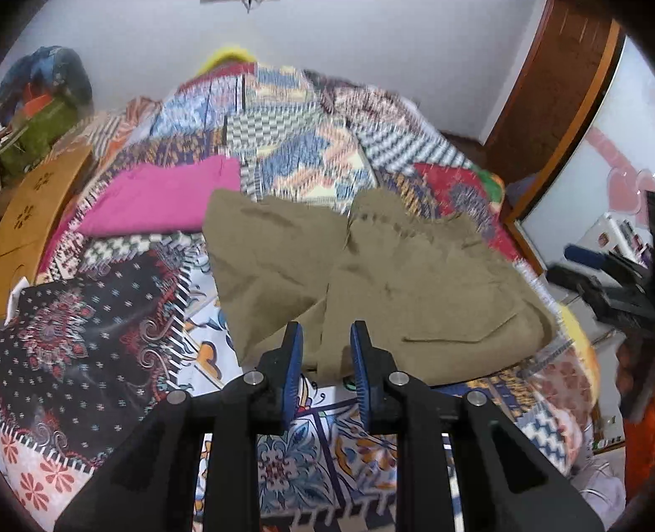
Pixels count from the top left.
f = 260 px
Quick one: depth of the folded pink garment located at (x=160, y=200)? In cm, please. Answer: 28.5
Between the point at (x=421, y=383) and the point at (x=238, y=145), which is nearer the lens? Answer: point at (x=421, y=383)
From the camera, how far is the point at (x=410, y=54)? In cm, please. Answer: 118.6
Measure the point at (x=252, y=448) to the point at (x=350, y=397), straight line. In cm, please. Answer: 11.3
